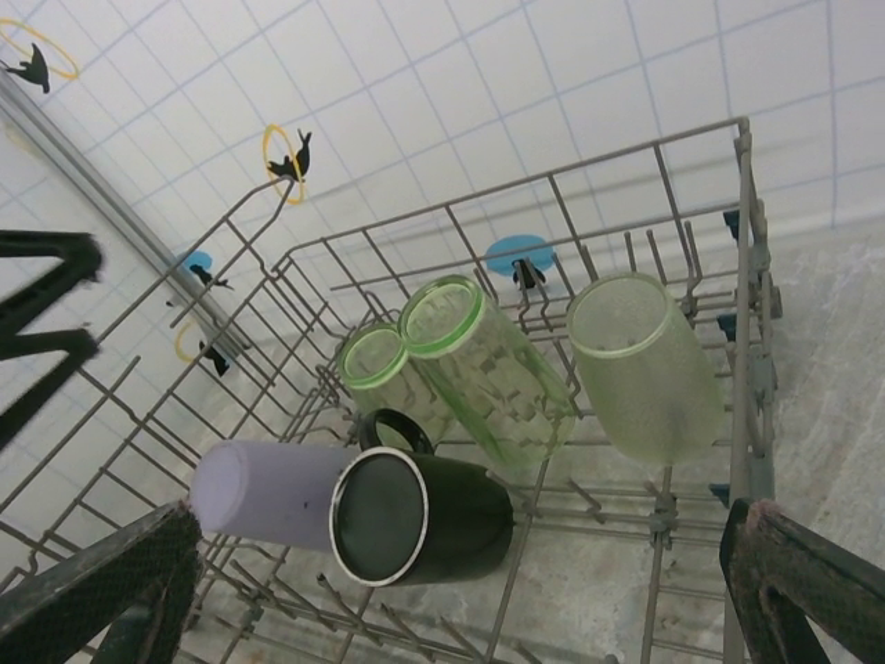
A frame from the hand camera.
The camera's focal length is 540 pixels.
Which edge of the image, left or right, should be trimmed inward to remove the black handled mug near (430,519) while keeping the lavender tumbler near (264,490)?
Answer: right
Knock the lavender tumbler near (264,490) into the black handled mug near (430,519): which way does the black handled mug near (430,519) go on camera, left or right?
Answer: right
